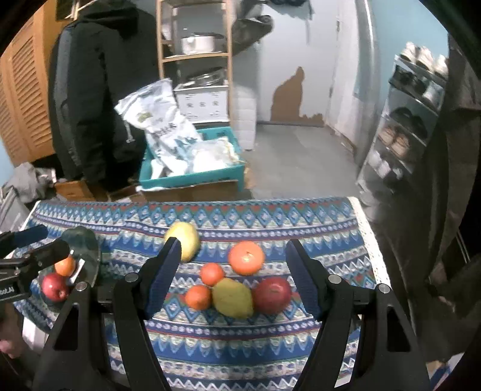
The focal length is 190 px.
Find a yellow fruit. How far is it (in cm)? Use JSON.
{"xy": [184, 231], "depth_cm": 33.4}
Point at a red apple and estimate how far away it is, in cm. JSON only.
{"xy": [271, 296], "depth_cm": 25.9}
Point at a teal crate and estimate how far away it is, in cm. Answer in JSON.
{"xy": [234, 173], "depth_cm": 59.2}
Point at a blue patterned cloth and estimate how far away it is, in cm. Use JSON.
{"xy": [211, 350], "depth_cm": 22.4}
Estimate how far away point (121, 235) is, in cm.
36.0
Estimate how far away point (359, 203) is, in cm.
41.3
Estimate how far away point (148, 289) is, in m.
0.068
